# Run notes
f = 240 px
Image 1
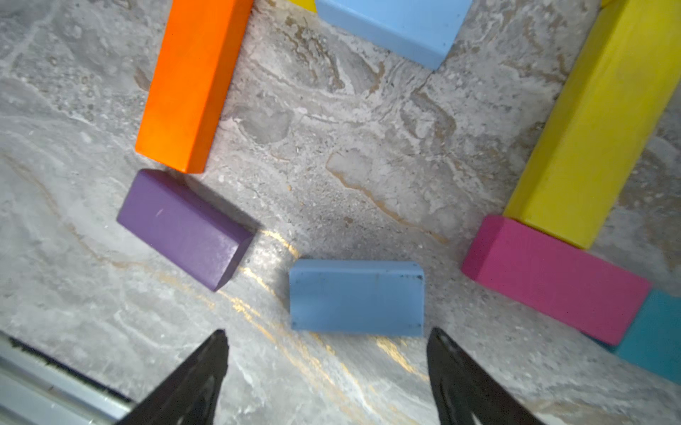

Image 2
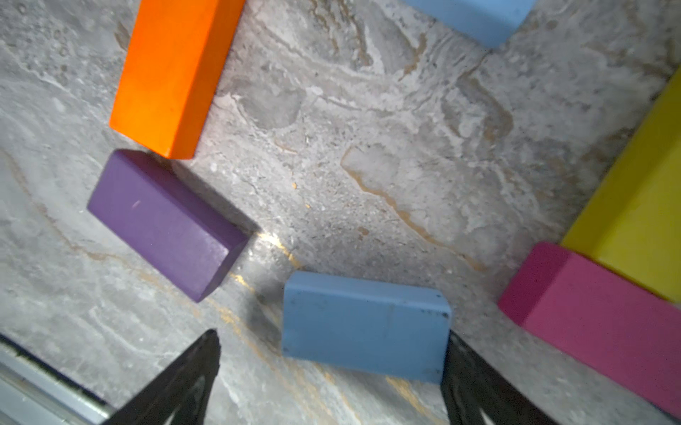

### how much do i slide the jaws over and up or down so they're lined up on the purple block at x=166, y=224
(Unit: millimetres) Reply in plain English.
The alignment correction needed for the purple block at x=166, y=224 in the tool frame is 65 mm to the left and 40 mm up.

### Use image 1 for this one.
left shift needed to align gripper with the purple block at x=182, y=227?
Yes

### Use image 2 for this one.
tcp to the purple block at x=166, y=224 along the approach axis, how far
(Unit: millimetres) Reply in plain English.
The forward offset of the purple block at x=166, y=224 from the gripper's fingertips along the gripper's pointing direction is 18 mm.

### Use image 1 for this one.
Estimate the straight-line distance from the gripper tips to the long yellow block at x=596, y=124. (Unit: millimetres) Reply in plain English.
Measured from the fingertips, the long yellow block at x=596, y=124 is 130 mm away.

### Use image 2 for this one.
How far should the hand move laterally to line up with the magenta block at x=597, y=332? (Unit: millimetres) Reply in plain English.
Centering the tool tip on the magenta block at x=597, y=332 calls for a sideways translation of 85 mm to the right.

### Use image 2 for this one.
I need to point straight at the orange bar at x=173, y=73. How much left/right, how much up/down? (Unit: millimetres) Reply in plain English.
The gripper is lined up with the orange bar at x=173, y=73 once it moves 58 mm to the left and 90 mm up.

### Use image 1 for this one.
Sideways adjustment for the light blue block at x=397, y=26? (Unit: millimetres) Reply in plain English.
The left-right offset of the light blue block at x=397, y=26 with respect to the end effector is 26 mm to the right.

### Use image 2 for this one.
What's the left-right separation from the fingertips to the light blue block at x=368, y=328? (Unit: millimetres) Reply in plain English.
The side-to-side move that centers the gripper on the light blue block at x=368, y=328 is 13 mm to the right.

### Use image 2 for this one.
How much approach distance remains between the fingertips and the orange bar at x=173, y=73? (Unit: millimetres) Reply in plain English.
Along the gripper's pointing direction, the orange bar at x=173, y=73 lies ahead of the fingertips by 36 mm.

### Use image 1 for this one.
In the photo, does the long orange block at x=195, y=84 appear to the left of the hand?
Yes

